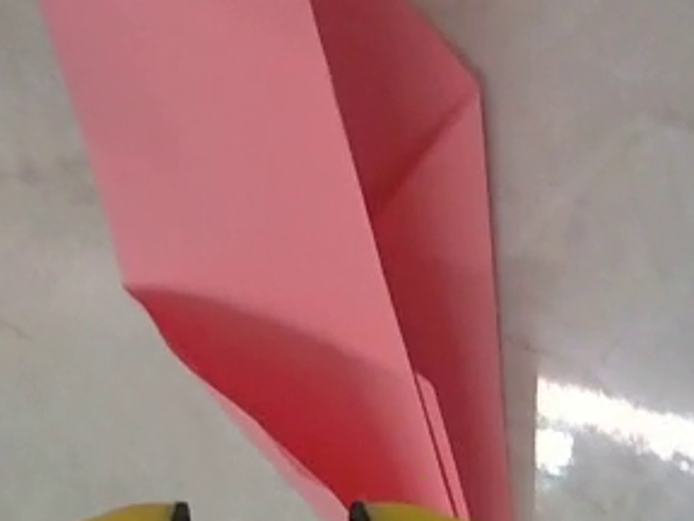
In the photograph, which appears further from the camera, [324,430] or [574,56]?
[324,430]

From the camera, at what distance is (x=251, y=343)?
212 millimetres

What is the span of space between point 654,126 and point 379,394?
0.075 metres

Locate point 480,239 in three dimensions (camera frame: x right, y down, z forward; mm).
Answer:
(25, -4, 186)

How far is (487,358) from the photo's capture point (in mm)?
193

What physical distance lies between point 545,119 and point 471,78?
16mm

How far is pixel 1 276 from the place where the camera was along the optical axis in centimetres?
26.1

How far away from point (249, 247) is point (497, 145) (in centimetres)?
5.8

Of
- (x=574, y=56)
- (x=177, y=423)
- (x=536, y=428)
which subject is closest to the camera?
(x=574, y=56)

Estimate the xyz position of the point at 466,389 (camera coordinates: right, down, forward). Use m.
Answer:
(0.024, 0.026, 0.196)

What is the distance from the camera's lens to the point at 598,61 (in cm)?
16.6

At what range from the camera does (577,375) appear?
0.186 m

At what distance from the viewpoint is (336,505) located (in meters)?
0.213

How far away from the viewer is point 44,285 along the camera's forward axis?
0.253 metres

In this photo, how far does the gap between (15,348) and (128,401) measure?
0.043m

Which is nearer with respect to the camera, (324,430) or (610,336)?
(610,336)

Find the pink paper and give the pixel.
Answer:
[266, 119]

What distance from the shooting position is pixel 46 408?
0.268 meters
